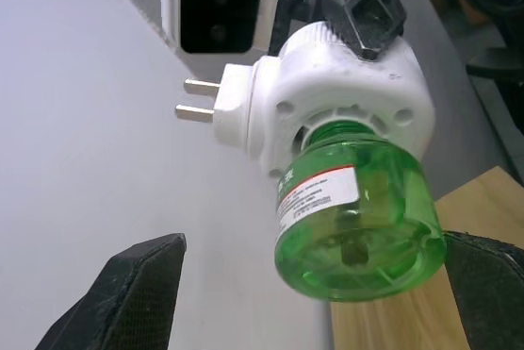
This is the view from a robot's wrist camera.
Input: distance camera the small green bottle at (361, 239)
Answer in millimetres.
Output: 89 millimeters
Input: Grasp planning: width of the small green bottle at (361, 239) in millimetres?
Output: 40 millimeters
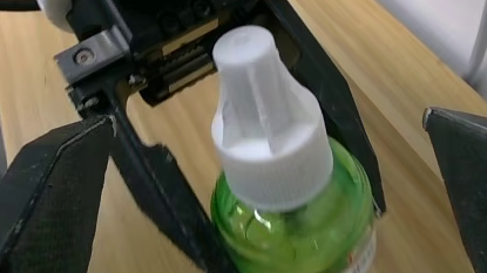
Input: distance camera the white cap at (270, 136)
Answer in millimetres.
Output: 110 millimeters
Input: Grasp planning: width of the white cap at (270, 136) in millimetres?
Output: 28 millimeters
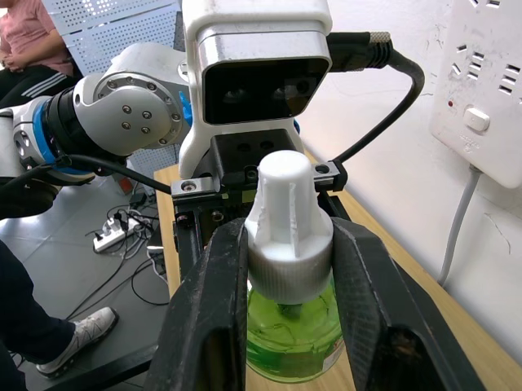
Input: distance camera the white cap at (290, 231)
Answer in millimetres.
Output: 84 millimeters
